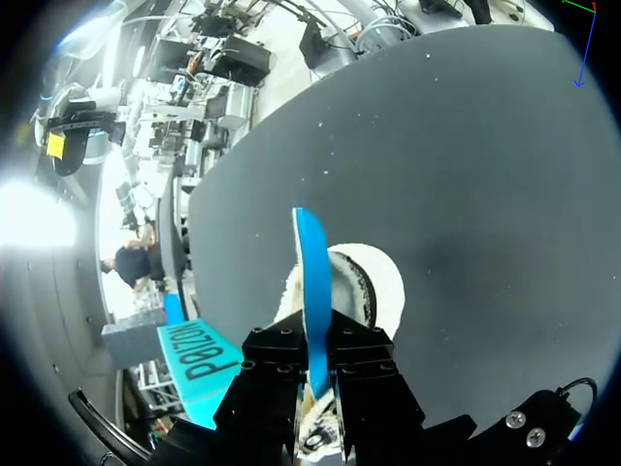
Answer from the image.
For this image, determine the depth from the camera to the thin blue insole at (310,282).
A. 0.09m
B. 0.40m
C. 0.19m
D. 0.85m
A
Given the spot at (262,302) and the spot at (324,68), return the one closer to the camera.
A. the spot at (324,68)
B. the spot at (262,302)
B
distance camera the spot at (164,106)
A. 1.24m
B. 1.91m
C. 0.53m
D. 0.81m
A
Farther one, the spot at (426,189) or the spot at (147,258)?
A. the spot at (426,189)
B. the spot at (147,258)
B
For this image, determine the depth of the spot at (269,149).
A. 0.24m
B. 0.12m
A
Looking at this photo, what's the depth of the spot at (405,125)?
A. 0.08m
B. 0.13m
B
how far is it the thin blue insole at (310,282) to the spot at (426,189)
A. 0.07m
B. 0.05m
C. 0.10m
C
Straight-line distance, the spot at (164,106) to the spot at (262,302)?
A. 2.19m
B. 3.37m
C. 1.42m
A
